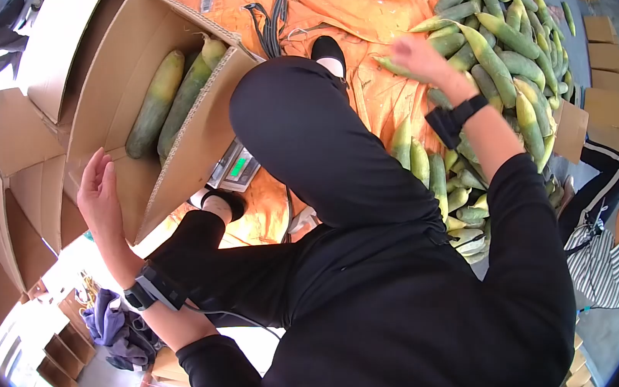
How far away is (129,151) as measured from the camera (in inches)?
15.34

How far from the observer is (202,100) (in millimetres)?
219

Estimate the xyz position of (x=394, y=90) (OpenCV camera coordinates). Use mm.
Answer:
(245, -293, 599)

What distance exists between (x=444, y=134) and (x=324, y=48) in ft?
1.279

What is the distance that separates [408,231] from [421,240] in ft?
0.085

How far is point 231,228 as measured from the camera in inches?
29.60

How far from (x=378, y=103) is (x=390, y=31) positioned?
0.228 m

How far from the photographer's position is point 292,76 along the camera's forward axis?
209mm

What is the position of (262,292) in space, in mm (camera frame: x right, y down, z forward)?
(-78, 166, 368)

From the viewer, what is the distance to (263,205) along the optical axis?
2.290 feet

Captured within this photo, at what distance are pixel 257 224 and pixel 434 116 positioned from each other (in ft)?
1.915

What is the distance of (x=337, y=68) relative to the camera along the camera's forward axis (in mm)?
536

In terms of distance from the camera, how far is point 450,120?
297mm

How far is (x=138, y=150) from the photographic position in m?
0.400

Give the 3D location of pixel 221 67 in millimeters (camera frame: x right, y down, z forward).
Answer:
(-90, -127, 204)

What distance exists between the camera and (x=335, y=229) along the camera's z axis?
356 mm
